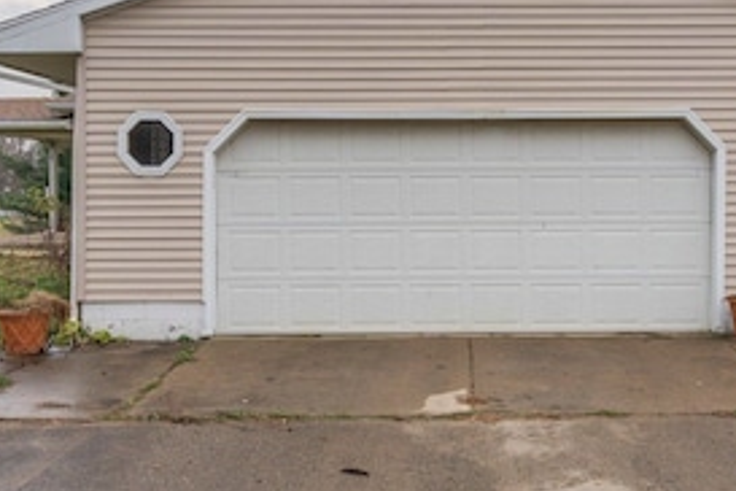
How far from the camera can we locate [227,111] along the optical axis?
26.5 feet

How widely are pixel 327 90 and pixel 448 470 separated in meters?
4.45

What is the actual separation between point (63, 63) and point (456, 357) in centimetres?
468

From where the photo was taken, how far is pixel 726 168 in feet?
25.7

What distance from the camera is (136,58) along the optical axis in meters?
8.08

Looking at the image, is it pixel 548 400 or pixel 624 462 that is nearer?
pixel 624 462

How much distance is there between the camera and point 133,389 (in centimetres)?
638

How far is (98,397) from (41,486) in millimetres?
1761

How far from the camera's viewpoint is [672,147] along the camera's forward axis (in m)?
8.00

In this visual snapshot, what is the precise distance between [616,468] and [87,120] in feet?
18.8

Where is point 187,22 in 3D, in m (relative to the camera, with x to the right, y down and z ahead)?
(-1.63, -2.04, 8.05)

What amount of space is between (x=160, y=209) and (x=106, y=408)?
2608 millimetres

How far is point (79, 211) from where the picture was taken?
811 cm

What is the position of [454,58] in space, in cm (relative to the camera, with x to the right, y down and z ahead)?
(81, -173, 796)

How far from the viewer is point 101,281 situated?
26.7 feet

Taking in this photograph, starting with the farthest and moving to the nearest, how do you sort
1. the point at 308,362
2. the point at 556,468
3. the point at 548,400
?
the point at 308,362, the point at 548,400, the point at 556,468

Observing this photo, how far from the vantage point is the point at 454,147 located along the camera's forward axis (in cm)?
815

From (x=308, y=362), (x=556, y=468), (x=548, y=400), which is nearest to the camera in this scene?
(x=556, y=468)

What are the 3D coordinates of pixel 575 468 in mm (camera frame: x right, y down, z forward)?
(1078, 1143, 4481)

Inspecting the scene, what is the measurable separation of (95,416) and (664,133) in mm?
5486

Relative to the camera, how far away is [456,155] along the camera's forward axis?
8152 mm

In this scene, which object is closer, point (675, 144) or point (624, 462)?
point (624, 462)

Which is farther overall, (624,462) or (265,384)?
(265,384)
